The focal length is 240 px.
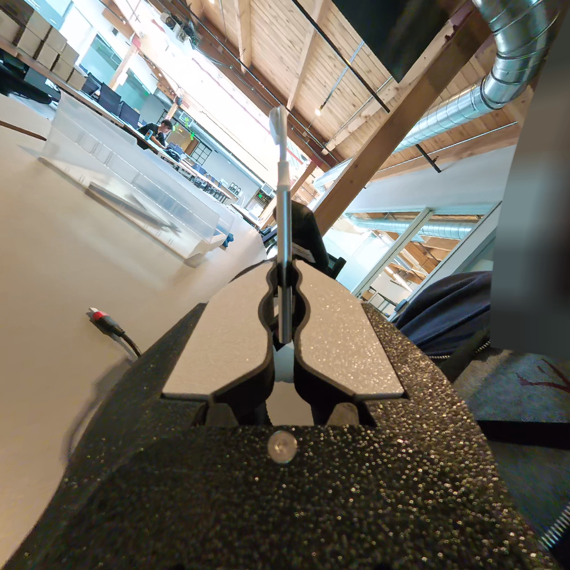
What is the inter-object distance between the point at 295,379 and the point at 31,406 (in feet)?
0.454

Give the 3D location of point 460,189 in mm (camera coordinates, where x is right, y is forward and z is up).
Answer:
(2038, 2770, 1109)

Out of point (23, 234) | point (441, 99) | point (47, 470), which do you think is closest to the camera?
point (47, 470)

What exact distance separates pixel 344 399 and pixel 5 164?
451mm

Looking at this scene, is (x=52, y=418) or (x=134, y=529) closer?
(x=134, y=529)

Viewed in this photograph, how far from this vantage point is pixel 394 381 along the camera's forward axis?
0.216ft

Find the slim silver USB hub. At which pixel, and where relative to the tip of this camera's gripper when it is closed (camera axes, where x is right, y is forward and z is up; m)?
(284, 246), offset (0.000, -0.015, 0.009)

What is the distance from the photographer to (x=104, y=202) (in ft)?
1.306

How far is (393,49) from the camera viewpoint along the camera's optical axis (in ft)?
5.744

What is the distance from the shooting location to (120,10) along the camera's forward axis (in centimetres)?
487.6

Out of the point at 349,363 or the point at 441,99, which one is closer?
the point at 349,363

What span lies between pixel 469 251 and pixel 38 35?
3741 millimetres

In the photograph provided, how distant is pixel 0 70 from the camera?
173.5cm

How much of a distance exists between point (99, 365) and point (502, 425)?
368 millimetres

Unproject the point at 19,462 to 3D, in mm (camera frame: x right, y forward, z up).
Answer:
(-112, 101, -75)

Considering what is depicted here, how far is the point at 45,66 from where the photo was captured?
186.0 cm

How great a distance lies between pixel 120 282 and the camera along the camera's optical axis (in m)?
0.249

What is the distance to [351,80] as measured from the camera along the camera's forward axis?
12.229 feet
